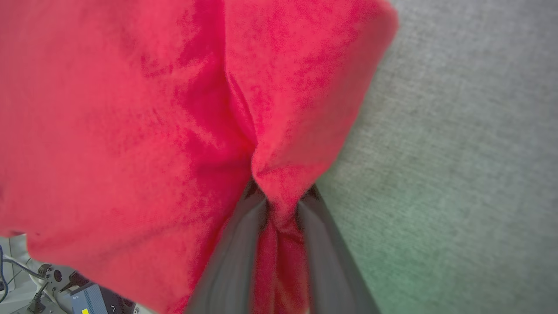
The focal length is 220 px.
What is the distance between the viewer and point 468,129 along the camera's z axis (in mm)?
67

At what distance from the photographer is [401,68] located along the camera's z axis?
0.07 m

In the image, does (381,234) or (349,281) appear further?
(381,234)

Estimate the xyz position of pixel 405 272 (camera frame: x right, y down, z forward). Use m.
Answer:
(0.047, 0.044, 0.077)

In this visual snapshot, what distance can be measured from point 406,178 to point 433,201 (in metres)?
0.01

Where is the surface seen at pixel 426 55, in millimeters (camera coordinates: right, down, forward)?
(49, -33, 69)

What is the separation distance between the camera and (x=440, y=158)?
0.07 meters

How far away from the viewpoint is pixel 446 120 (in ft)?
0.23

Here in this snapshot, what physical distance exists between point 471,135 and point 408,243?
4.2 cm

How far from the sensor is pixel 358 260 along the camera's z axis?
3.19 inches

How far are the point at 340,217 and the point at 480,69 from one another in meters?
0.07

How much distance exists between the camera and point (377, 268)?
0.08 m

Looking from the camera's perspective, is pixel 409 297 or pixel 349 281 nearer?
pixel 349 281

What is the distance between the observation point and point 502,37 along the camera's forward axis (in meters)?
0.06

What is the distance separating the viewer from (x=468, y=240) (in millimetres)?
70

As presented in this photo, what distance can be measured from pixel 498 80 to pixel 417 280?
0.07 m

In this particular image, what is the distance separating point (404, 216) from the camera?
0.08 m

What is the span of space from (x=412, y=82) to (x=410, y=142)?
0.02 metres

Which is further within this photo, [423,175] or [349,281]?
[423,175]

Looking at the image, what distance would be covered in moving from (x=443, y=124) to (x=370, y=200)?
0.04 m

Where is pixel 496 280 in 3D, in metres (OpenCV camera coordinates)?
(0.076, 0.044, 0.069)
